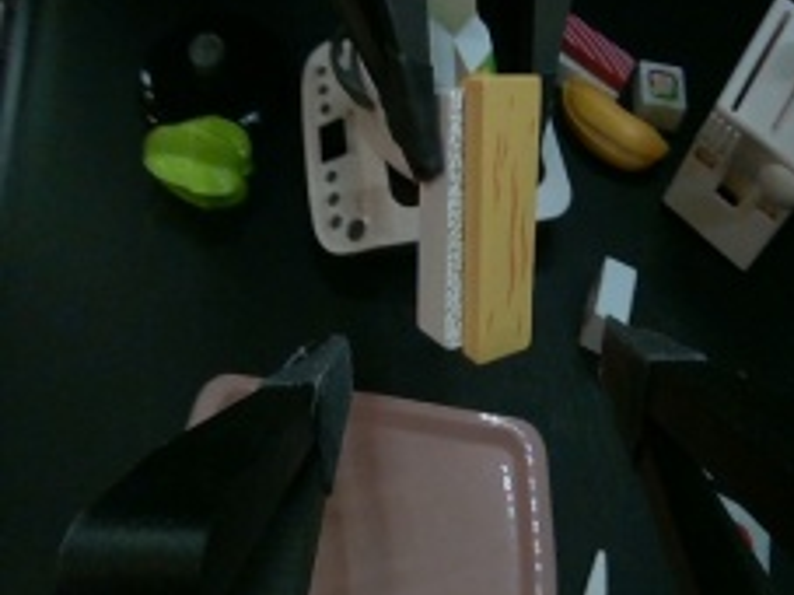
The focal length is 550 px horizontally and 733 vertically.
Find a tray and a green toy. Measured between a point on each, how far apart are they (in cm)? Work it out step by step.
Tray: pixel (386, 544), depth ≈ 33.2 cm
Green toy: pixel (201, 159), depth ≈ 39.1 cm
Difference in the image plane ≈ 23.2 cm
Depth difference = 39.1 − 33.2 = 5.9 cm
Distance = √(difference in the image plane² + depth difference²) = √(23.2² + 5.9²) = 23.9 cm
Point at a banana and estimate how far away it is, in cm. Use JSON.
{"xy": [624, 124], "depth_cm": 44.5}
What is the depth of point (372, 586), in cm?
32.2
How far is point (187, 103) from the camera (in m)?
0.433
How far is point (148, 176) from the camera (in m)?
0.433
